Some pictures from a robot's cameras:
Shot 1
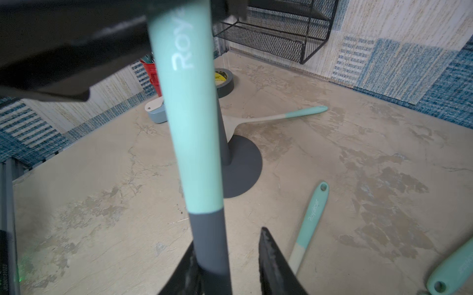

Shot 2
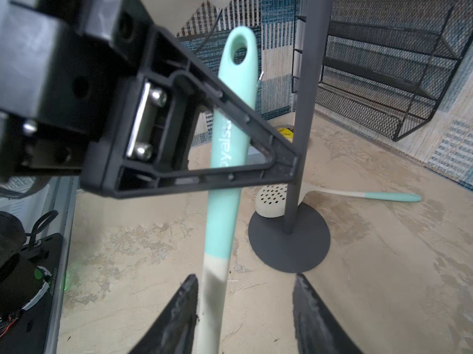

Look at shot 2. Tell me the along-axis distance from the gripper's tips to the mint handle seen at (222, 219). About 1.9 cm.
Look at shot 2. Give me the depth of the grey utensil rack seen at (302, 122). That's 21.9 cm.
